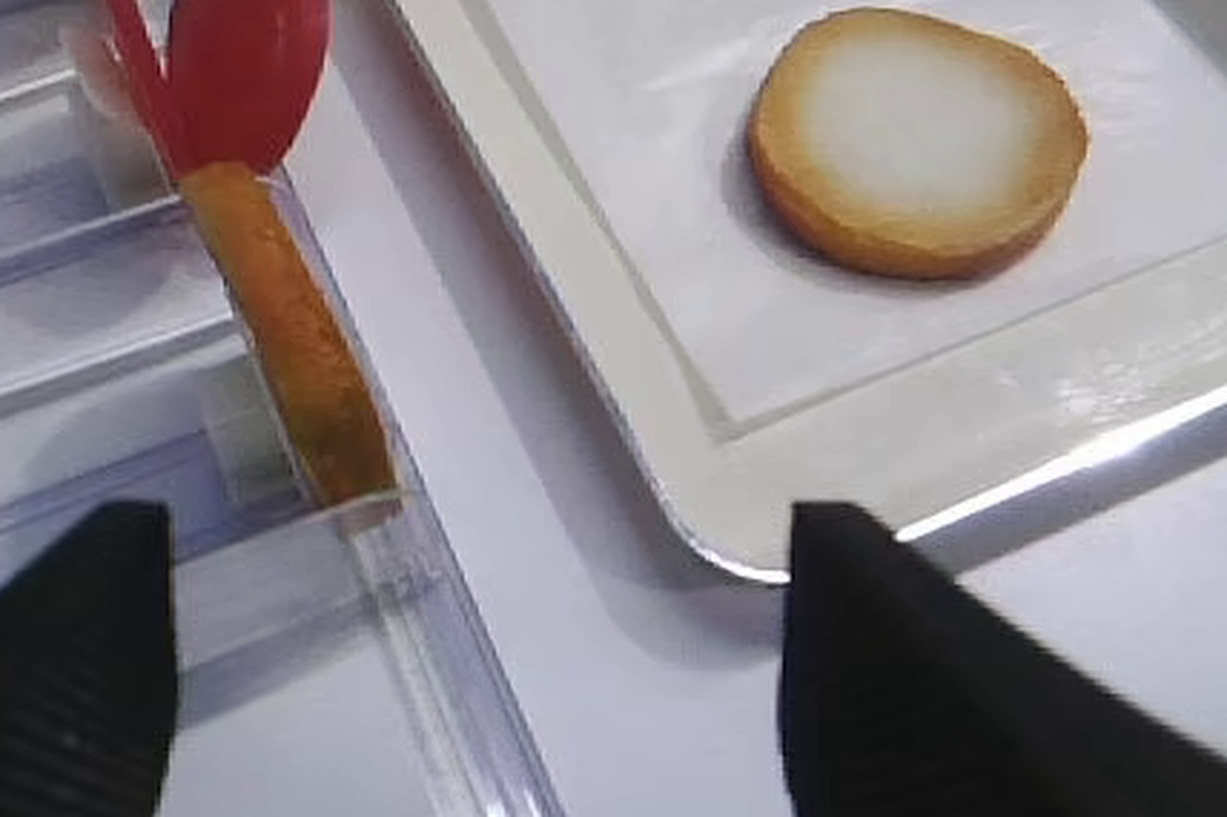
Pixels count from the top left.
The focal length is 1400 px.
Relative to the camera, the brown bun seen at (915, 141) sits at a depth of 0.426 m.
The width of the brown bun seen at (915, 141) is 0.094 m.
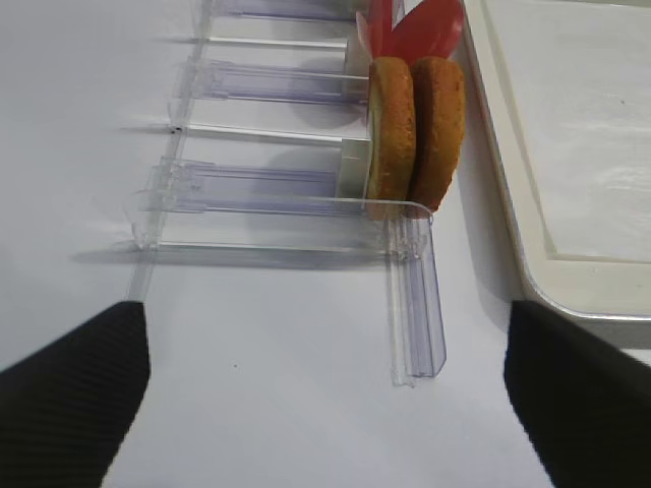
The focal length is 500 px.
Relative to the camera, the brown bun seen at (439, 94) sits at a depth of 0.263 m.
